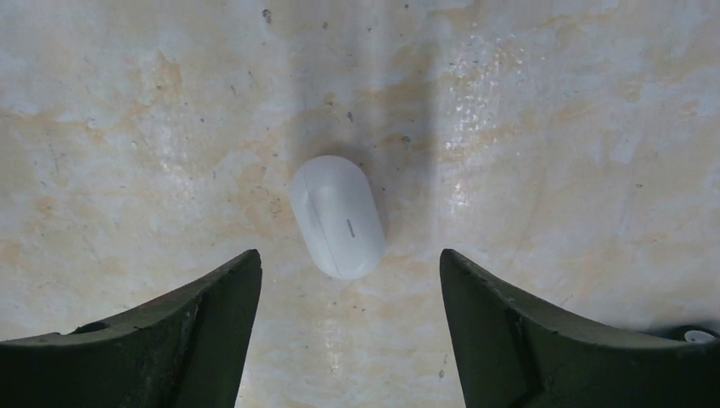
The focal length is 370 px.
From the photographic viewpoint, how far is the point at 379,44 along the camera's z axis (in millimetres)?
163

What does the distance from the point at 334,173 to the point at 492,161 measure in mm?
79

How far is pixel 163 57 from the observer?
0.556 feet

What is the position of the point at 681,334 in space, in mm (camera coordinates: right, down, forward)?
(193, 77, 219)

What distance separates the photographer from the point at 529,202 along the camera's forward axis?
0.629 ft

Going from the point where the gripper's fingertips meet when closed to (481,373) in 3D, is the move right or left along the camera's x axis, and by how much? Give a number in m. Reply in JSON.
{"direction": "right", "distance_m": 0.037}

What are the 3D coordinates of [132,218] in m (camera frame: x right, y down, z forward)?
(-0.130, 0.007, 0.208)

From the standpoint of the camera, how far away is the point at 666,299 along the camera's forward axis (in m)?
0.21

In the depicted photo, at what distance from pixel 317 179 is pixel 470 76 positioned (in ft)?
0.28

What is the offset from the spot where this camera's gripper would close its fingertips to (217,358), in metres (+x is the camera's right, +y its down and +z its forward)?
(-0.035, 0.021, -0.049)

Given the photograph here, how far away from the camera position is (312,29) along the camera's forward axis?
6.36 inches

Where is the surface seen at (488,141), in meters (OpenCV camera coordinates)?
(0.063, -0.032, 0.179)

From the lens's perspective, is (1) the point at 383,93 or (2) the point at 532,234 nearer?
(1) the point at 383,93

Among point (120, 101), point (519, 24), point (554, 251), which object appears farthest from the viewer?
point (554, 251)

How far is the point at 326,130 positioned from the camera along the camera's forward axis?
0.593ft

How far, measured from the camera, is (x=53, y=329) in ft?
0.82

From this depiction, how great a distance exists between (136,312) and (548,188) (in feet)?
0.60

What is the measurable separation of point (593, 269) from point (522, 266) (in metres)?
0.04

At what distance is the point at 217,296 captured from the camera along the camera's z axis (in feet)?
0.33

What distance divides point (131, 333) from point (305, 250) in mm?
145

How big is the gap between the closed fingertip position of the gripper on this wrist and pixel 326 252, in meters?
0.04

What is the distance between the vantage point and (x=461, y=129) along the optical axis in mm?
177

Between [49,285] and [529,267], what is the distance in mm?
298

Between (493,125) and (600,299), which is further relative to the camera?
(600,299)

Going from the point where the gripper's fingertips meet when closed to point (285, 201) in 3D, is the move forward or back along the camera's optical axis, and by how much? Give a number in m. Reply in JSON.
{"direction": "forward", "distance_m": 0.050}

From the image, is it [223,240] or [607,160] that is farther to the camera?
[223,240]

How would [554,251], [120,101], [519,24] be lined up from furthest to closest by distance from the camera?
[554,251]
[120,101]
[519,24]
